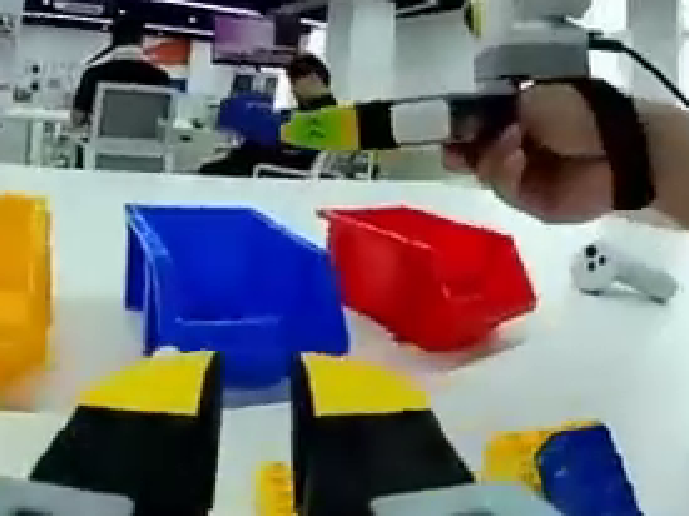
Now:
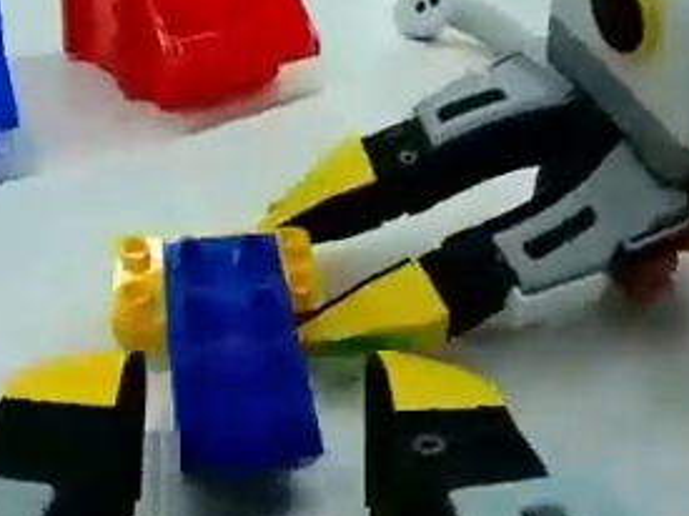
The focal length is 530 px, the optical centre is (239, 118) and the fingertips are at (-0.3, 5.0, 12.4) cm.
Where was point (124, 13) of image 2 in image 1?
[401, 274]
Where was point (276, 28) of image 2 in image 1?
[509, 291]
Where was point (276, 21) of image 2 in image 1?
[508, 285]
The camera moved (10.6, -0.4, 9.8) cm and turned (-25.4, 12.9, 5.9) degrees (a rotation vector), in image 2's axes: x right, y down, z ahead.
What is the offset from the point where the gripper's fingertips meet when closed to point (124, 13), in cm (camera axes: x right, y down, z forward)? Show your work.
In image 1: (401, 274)
Lens distortion: too large to triangulate
Depth ~ 30.1 cm
Right of the camera ~ -6.8 cm
Down from the camera ~ -6.2 cm
Offset = (right, down, depth) - fingertips = (-6.8, -6.2, 30.1) - (-0.3, 5.0, 12.4) = (-6.5, -11.2, 17.7) cm
Between the fingers? no
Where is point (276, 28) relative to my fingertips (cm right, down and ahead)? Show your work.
In image 1: (509, 291)
Lens distortion: too large to triangulate
Depth ~ 32.2 cm
Right of the camera = (x - centre x) * depth / focal length = (276 - 239) * 32.2 / 530 = 2.2 cm
Down from the camera = (y - centre y) * depth / focal length = (28 - 118) * 32.2 / 530 = -5.5 cm
Offset = (right, down, depth) - fingertips = (2.2, -5.5, 32.2) - (-0.3, 5.0, 12.4) = (2.5, -10.5, 19.8) cm
Between the fingers? no
